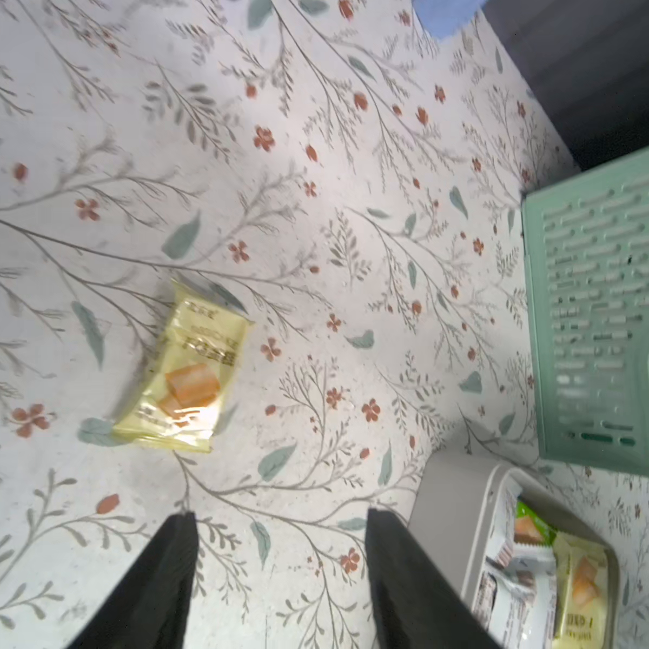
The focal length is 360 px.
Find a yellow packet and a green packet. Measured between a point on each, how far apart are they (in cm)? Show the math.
Yellow packet: at (174, 411), depth ≈ 18.7 cm
Green packet: at (535, 532), depth ≈ 28.4 cm
Difference in the image plane ≈ 27.7 cm
Depth difference = 28.4 − 18.7 = 9.7 cm
Total distance = √(difference in the image plane² + depth difference²) = √(27.7² + 9.7²) = 29.3 cm
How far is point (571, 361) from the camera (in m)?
0.352
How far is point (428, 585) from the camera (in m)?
0.067
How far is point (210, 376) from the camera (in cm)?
19.4
